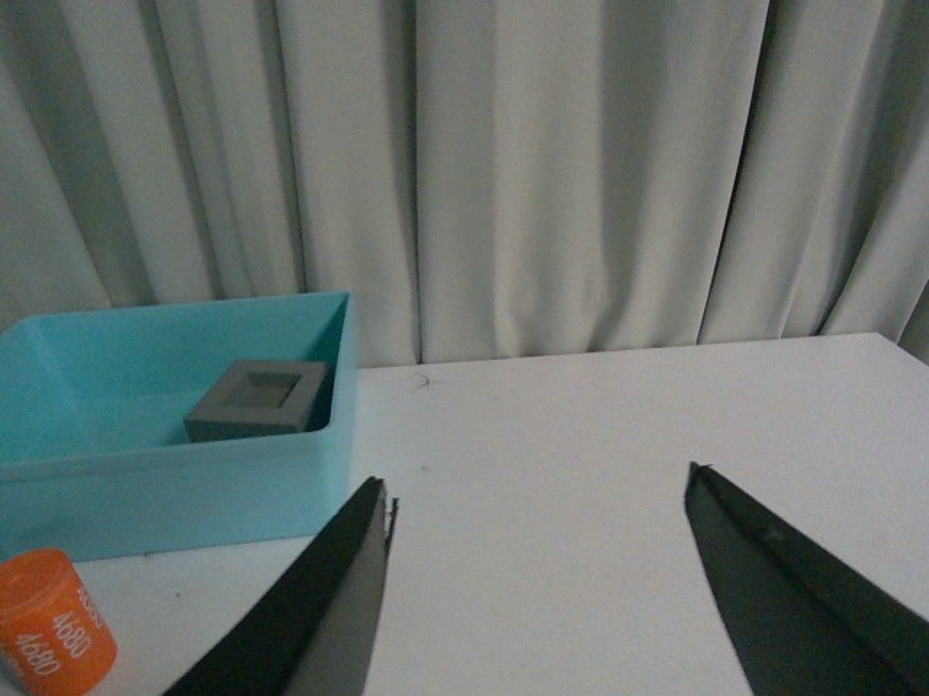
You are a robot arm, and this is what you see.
In the wrist camera image, what side-to-side and up-down translation aligns the tool tip with the cylinder located at 57,622? Measure in cm. Roughly is fine.
23 centimeters left and 21 centimeters down, roughly.

If we only count the gripper's forward direction, how far is the cylinder located at 57,622 from the fingertips? Measure in cm. Roughly is fine.
12 centimeters or so.

